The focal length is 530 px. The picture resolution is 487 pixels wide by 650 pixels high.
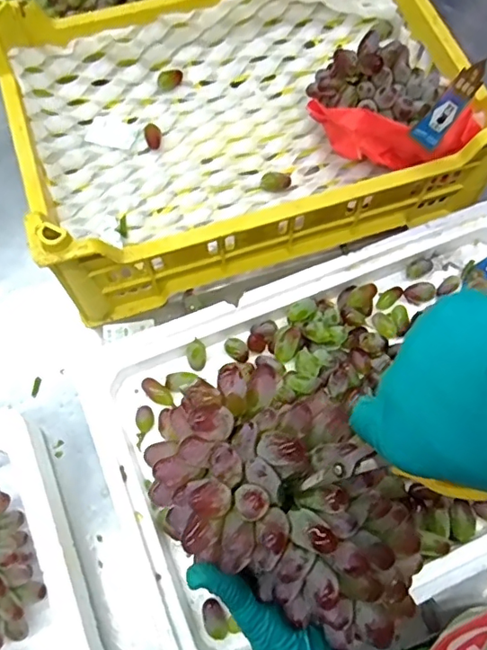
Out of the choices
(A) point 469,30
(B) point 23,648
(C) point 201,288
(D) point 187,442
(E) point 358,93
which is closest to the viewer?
(D) point 187,442

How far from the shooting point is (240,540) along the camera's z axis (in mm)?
274

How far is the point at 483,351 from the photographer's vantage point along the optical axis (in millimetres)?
176

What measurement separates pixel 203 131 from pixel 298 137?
0.346 ft

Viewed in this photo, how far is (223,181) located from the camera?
0.574m

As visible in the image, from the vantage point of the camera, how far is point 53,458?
0.510 metres

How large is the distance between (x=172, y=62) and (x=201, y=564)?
571 mm

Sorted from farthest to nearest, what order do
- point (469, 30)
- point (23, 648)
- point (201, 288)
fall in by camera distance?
point (469, 30) > point (201, 288) > point (23, 648)

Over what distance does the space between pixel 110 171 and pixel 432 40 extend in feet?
1.255

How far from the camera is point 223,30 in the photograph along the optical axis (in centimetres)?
64.1

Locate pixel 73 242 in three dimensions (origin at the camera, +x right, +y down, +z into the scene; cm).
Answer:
(-13.8, -6.7, 44.0)

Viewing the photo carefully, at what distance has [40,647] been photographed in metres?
0.430

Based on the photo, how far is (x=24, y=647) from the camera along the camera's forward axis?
1.403ft

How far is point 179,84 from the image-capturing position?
0.631 meters

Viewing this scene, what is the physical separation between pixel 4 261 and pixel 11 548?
0.311 meters

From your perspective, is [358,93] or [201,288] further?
[201,288]

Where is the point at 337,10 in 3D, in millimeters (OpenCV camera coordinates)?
(115, -382, 661)

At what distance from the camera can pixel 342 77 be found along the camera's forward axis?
1.713 ft

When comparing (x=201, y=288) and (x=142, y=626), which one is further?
(x=201, y=288)

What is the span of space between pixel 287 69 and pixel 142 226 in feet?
0.889

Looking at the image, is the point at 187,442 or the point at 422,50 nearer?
the point at 187,442

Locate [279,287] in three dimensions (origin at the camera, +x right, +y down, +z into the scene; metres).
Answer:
(0.036, -0.036, 0.520)

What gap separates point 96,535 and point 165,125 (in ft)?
1.421
